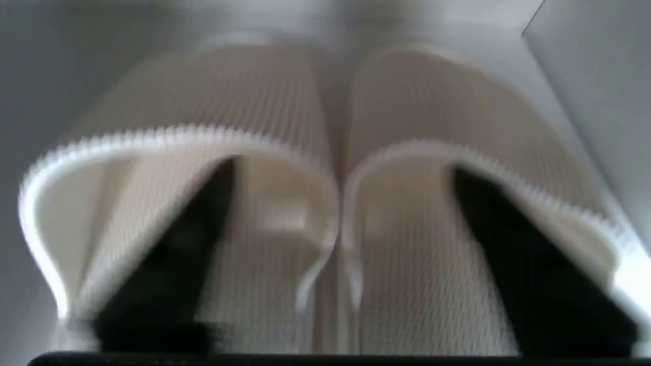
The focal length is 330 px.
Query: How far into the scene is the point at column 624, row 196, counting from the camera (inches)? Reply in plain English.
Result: The point at column 624, row 196 sits 7 in from the camera.
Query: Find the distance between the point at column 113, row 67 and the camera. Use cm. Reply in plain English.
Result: The point at column 113, row 67 has a depth from the camera of 20 cm.
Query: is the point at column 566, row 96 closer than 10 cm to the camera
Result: Nope.
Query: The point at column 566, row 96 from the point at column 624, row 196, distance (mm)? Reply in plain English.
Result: In the real scene, the point at column 566, row 96 and the point at column 624, row 196 are separated by 72 mm, point to point.
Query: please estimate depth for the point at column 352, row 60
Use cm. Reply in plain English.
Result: Relative to the camera, the point at column 352, row 60 sits at a depth of 23 cm.
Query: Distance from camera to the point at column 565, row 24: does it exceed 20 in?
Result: Nope.
